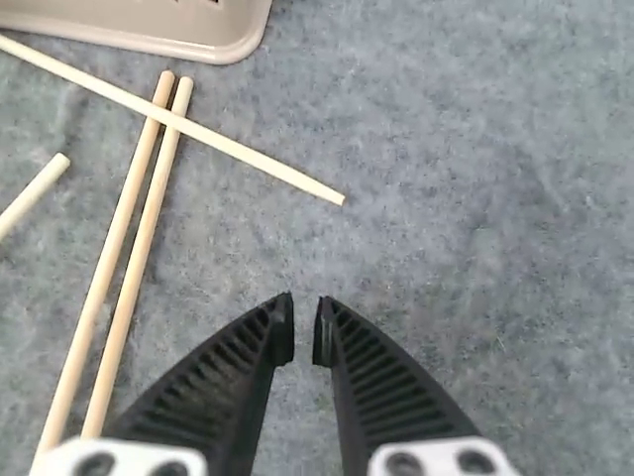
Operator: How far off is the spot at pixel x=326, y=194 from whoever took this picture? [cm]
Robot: 17.6 cm
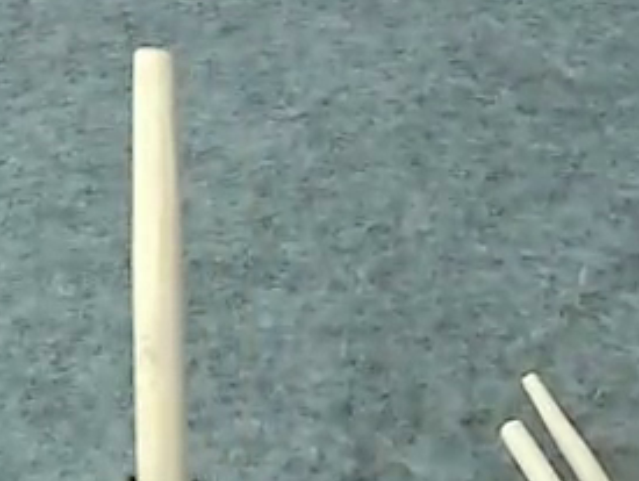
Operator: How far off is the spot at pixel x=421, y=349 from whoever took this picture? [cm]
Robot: 26.1 cm
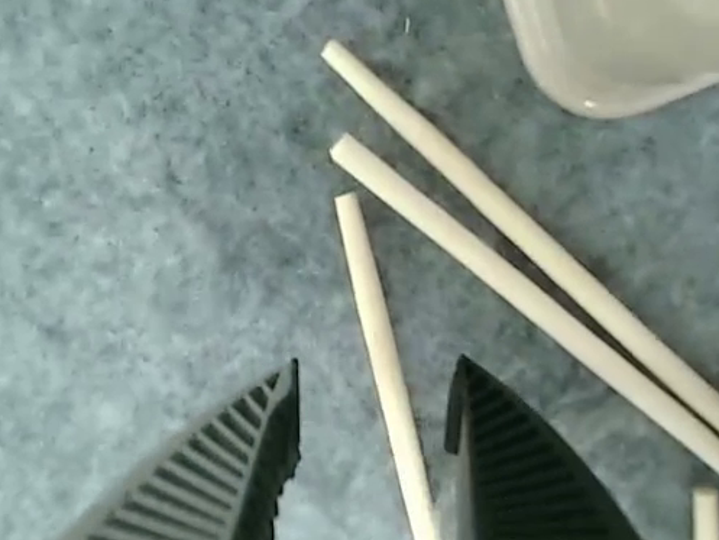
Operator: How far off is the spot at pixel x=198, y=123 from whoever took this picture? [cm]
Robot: 13.6 cm
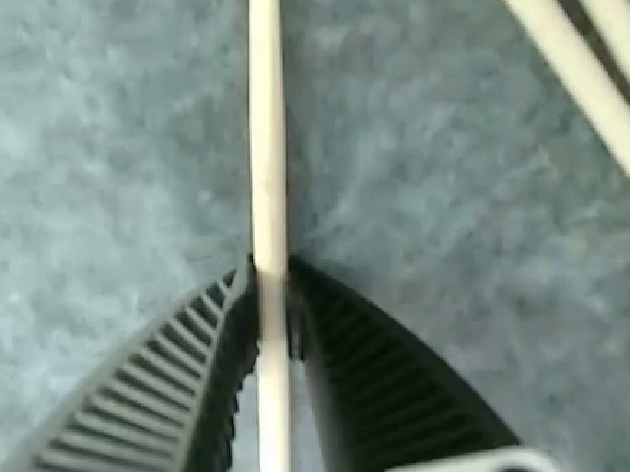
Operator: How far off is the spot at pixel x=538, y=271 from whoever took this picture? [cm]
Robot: 11.7 cm
